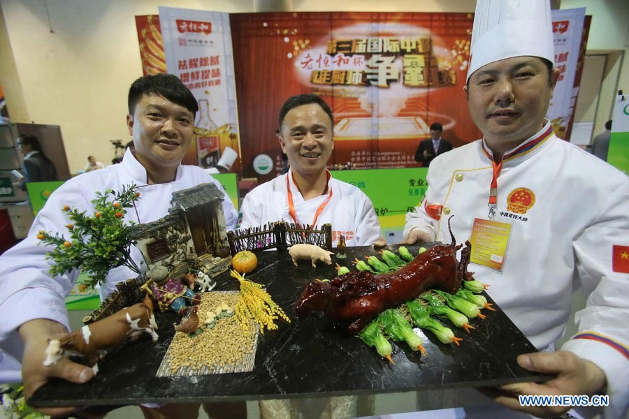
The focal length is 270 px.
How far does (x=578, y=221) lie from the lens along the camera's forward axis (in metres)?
1.51

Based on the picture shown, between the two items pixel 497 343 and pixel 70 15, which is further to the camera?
pixel 70 15

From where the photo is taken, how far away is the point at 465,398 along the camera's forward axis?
1967 millimetres

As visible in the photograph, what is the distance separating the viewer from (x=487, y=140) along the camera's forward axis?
1866 millimetres

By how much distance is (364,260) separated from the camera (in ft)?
6.16

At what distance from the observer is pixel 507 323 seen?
131cm

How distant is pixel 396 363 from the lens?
3.70 feet

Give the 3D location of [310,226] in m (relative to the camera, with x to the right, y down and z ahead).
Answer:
(-0.03, 0.13, 2.05)

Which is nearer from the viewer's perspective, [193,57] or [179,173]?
[179,173]

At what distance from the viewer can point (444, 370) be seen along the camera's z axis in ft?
3.54

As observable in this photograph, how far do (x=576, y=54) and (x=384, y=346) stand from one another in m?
7.36

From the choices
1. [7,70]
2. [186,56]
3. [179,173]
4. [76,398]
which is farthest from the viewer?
[7,70]

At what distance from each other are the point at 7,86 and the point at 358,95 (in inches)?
334

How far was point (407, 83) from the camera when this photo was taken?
19.8 ft

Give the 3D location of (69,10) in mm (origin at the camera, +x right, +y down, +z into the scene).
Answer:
(-6150, -5009, 6746)

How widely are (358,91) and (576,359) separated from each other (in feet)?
19.2

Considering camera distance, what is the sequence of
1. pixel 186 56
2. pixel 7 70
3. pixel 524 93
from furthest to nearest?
pixel 7 70
pixel 186 56
pixel 524 93

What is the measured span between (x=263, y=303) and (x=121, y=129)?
8.63m

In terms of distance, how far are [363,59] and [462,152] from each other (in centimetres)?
463

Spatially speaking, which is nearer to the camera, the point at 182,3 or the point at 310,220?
the point at 310,220

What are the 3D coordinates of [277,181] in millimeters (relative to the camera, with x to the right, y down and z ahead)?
(-355, -267, 2604)

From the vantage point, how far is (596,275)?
4.68ft

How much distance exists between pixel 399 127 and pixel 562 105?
3288 millimetres
